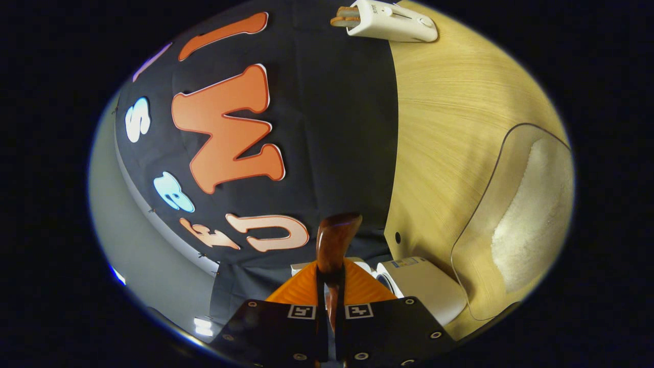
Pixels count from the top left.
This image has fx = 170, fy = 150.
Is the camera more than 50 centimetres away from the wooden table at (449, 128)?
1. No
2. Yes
1
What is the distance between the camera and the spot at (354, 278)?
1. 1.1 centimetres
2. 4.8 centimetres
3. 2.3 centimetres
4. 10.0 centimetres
4
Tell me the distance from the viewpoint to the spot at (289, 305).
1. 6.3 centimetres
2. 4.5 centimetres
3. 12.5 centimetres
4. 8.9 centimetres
1
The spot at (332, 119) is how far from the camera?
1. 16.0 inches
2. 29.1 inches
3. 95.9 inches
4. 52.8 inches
1
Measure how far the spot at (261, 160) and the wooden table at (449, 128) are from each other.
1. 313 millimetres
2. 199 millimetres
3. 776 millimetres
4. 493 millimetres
4
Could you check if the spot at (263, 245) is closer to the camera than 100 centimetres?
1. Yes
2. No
1
